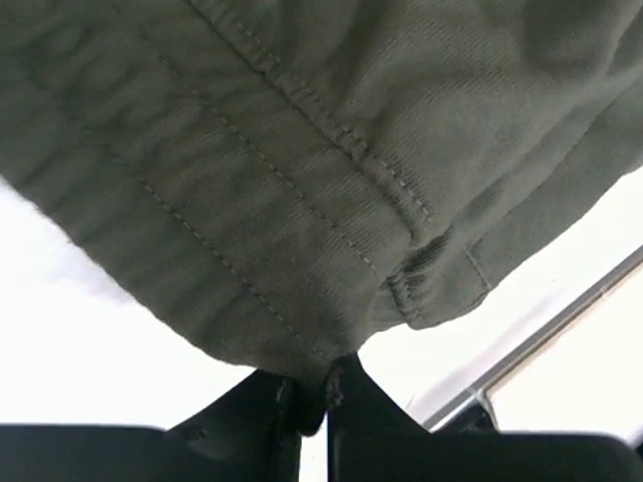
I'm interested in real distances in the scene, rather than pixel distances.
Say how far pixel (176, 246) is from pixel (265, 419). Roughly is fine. 6 cm
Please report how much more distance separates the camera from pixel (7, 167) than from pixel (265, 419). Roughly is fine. 4 cm
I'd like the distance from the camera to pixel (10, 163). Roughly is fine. 12 cm
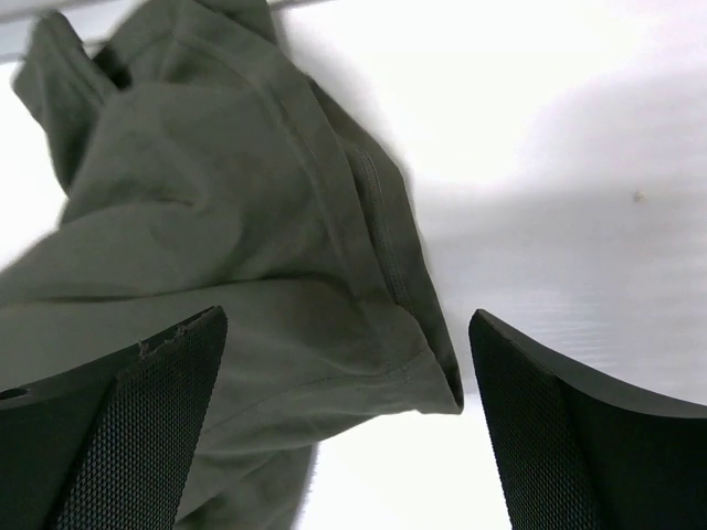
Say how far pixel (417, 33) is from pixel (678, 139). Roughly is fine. 13 cm
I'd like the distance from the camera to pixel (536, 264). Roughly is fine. 21 cm
